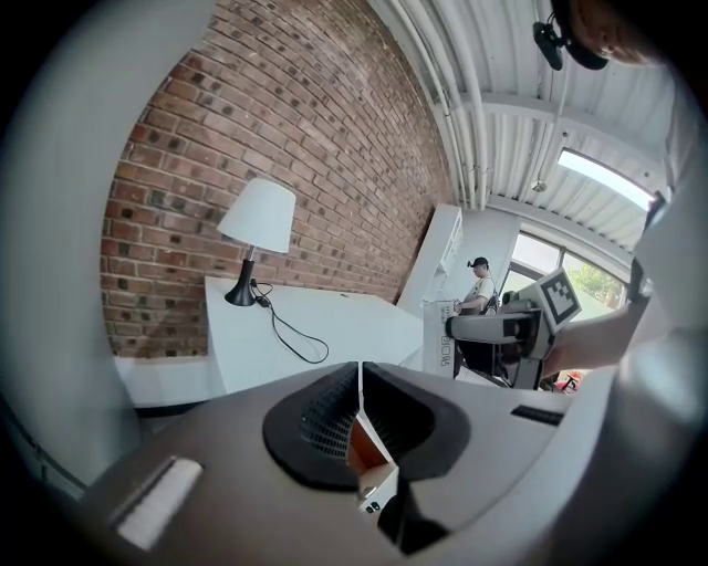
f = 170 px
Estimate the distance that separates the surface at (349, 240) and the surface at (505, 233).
2.87 m
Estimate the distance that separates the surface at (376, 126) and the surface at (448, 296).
2.56 m
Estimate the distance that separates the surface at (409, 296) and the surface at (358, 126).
1.64 m
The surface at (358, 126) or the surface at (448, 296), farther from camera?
the surface at (448, 296)
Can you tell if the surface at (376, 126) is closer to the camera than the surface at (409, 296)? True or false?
true
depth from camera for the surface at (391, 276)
1.79 m
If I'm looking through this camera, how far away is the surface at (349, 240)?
1.13 m
